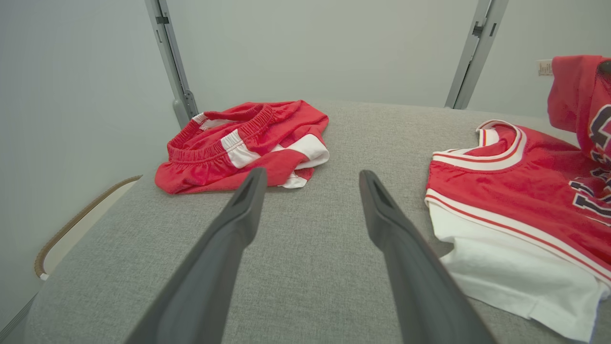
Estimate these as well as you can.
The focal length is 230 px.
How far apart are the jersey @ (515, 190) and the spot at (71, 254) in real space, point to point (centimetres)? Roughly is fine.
about 47 cm

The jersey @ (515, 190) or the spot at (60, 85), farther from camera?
the spot at (60, 85)

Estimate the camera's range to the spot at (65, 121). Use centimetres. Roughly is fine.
about 46 cm

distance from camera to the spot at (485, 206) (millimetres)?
about 228 mm

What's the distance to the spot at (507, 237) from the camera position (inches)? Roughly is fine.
about 8 in

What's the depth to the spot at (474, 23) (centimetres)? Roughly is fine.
about 65 cm

